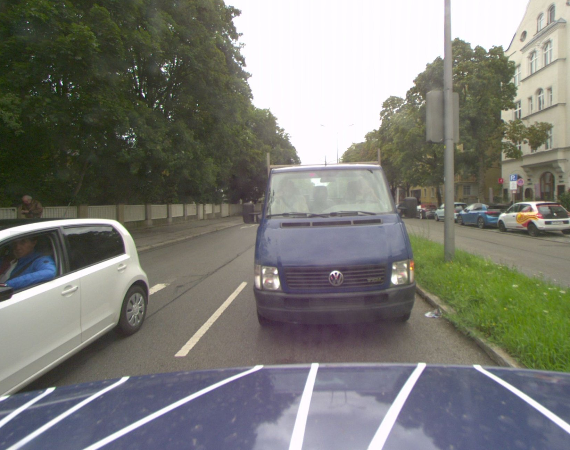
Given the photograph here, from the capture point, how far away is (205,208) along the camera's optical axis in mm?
30323

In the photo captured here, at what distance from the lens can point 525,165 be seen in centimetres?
2647

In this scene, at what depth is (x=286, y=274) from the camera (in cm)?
330

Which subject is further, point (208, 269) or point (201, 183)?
point (201, 183)

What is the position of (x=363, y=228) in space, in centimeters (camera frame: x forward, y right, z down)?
(373, 96, 4)

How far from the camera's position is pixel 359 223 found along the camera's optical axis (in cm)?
385

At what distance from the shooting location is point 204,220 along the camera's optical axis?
29.9 m

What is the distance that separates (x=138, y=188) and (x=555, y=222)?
70.2 feet

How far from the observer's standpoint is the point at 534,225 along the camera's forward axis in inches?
524

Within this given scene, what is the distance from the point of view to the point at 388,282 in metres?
3.19

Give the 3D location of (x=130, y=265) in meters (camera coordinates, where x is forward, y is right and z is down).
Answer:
(4.30, -1.94, 0.50)

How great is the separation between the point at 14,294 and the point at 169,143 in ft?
42.5

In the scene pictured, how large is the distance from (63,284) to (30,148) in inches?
456

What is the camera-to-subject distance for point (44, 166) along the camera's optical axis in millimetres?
13257

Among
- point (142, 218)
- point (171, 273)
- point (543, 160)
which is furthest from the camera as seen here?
point (543, 160)

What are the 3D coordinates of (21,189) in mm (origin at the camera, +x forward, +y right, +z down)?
(11899, -9034, -1280)

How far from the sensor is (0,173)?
11.1 m

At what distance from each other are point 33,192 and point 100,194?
370 cm

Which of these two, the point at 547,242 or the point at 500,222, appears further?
the point at 500,222

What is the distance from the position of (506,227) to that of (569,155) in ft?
45.2

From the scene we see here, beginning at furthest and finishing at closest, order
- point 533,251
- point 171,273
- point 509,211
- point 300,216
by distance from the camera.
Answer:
1. point 509,211
2. point 533,251
3. point 171,273
4. point 300,216

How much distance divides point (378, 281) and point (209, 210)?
29855 millimetres
